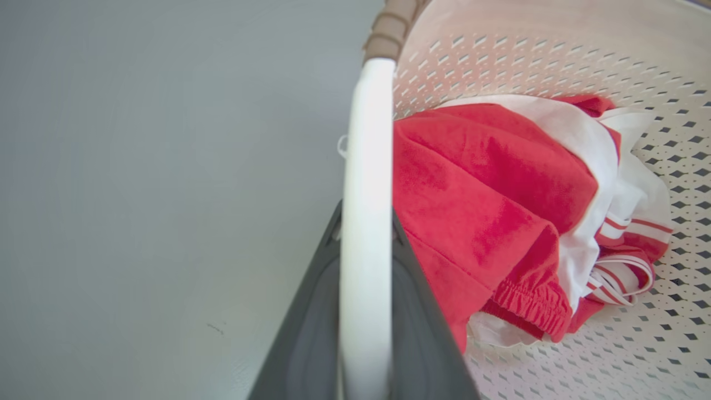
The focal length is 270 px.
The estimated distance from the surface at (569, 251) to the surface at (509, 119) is 9 cm.
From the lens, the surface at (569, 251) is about 16 cm away.
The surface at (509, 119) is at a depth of 15 cm.
